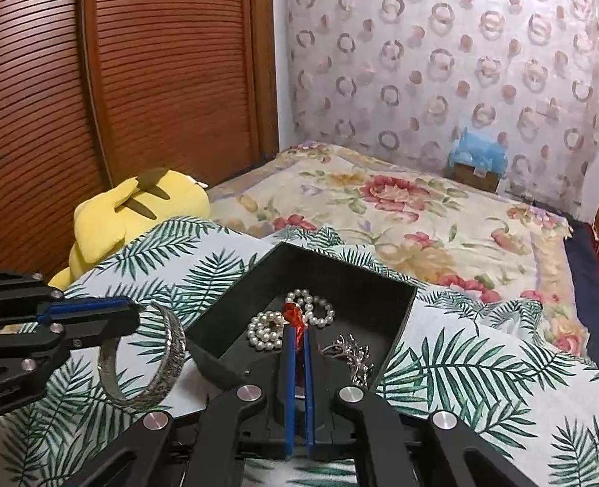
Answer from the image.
Operator: Let me know the depth of the spot at pixel x=362, y=89. I need it in centimetres. Digits only.
Robot: 181.0
Operator: The spot at pixel x=362, y=89 and the spot at pixel x=438, y=125: distance in centimetres? Digits only.
Robot: 55.9
Operator: I need the depth offset of the spot at pixel x=438, y=125 relative to the spot at pixel x=518, y=283, please. I need it in centimetres. Digits only.
Robot: 102.8
Operator: Which one is more distant from the lens: the spot at pixel x=409, y=85 or the spot at pixel x=150, y=377?
Robot: spot at pixel x=409, y=85
Operator: Quick one: depth of the spot at pixel x=355, y=322 in centimetres? Digits only.
Robot: 25.4
Operator: Now find how far the spot at pixel x=150, y=377 is from the spot at pixel x=518, y=283. I need it in centimetres. Digits only.
Robot: 85.6
Operator: What distance separates the spot at pixel x=245, y=76 from the camera in centimetres? Digits only.
Robot: 112.0
